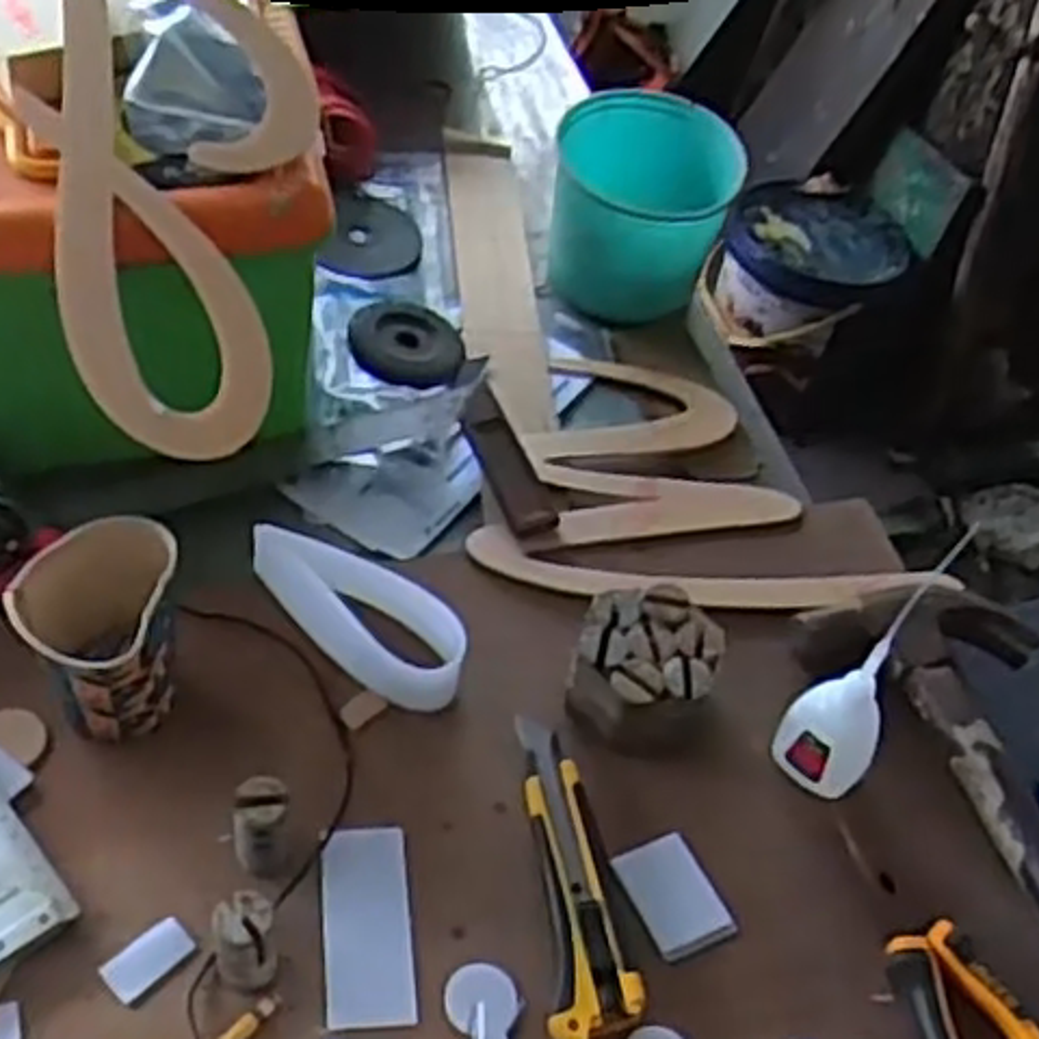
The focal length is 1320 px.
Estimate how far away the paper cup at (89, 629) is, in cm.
62.8
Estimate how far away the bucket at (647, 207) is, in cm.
89.5
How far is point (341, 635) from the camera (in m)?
0.667
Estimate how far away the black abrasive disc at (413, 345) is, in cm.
85.5
